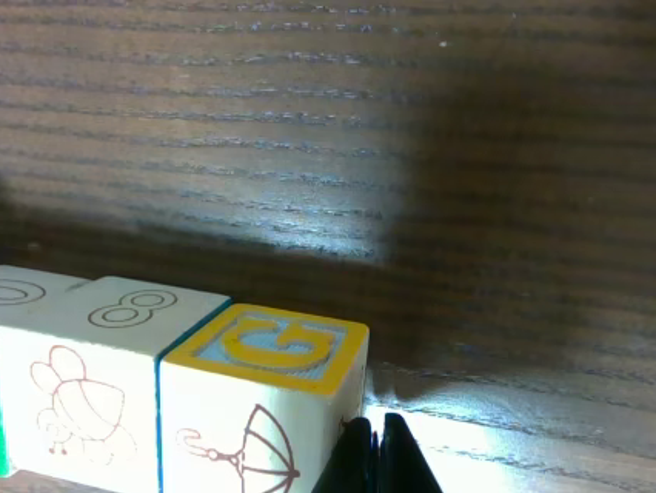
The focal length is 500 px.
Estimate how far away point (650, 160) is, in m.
0.085
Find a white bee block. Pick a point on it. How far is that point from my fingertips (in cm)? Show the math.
Where the fingertips would meet: at (367, 458), depth: about 9.5 cm
White bee block: at (80, 355), depth: about 8.3 cm
Forward = object depth - fingertip depth = 8.3 - 9.5 = -1.2 cm
Right of the fingertips: about -4.8 cm
Down from the fingertips: about -2.1 cm
Total distance = sqrt(forward^2 + right^2 + down^2) = sqrt((-1.2)^2 + (-4.8)^2 + (-2.1)^2) = 5.4 cm
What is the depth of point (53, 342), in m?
0.084
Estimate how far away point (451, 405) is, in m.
0.105
